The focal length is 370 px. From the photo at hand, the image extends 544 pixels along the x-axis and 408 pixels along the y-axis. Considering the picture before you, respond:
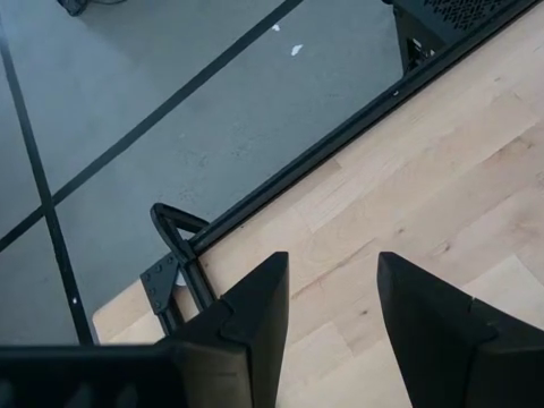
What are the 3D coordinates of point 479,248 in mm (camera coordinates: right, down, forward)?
(216, 47, 362)

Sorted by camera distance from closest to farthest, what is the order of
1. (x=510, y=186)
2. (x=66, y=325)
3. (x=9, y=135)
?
(x=510, y=186), (x=66, y=325), (x=9, y=135)

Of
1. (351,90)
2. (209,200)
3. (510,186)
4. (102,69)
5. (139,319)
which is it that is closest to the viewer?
(510,186)

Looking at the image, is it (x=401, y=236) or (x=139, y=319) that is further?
(x=139, y=319)

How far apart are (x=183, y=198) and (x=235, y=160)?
29.6 centimetres

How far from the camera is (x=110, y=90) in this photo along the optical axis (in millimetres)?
2068

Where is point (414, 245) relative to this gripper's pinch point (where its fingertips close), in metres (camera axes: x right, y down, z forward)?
(0.137, 0.025, 0.282)

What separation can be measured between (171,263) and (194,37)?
5.612ft

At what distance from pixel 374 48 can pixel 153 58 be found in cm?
117.4

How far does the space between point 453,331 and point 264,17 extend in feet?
6.259

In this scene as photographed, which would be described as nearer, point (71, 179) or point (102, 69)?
point (71, 179)

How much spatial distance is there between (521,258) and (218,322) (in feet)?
1.253

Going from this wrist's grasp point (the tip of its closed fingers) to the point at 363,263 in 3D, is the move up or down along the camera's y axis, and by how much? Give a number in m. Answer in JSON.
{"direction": "down", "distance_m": 0.048}

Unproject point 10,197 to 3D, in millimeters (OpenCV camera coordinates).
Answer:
(-1476, -35, 2192)

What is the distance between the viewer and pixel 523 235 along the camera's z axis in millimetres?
349

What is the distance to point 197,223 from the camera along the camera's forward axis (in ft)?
1.881

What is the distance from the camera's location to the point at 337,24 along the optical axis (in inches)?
61.35

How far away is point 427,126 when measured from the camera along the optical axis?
0.417 meters

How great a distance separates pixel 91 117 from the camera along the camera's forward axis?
207.7cm

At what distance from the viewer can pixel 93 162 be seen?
6.469 ft

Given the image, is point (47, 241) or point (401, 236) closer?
point (401, 236)

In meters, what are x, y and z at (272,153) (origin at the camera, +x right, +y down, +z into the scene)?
(0.006, -0.208, 1.528)

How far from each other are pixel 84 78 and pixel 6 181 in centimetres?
75.7

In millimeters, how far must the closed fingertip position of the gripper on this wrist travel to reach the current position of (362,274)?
315

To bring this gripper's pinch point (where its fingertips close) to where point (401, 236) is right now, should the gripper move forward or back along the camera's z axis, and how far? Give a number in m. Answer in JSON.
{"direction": "forward", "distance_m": 0.290}

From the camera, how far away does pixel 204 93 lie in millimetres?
1774

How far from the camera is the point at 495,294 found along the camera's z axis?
1.135 feet
